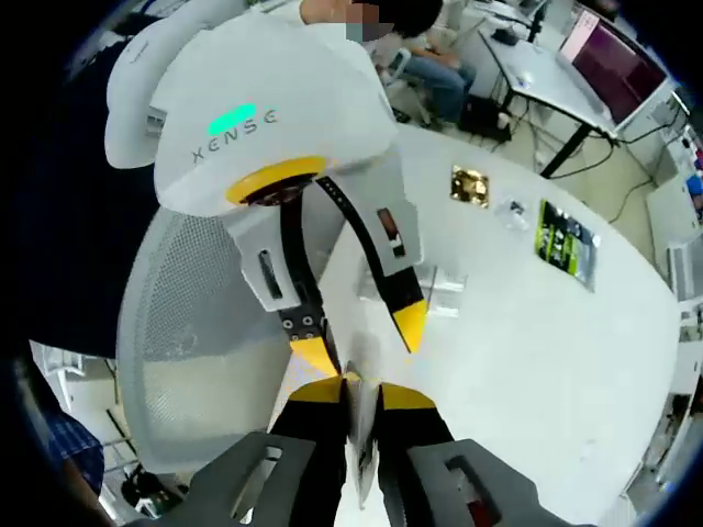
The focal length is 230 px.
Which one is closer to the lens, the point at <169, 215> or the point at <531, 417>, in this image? point at <169, 215>
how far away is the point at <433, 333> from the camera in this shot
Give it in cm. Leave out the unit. 27
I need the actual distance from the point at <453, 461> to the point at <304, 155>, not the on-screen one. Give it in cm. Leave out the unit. 8
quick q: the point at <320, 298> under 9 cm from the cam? no
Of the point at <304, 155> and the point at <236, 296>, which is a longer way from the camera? point at <236, 296>
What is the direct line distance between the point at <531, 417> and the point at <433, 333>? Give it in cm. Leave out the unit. 22
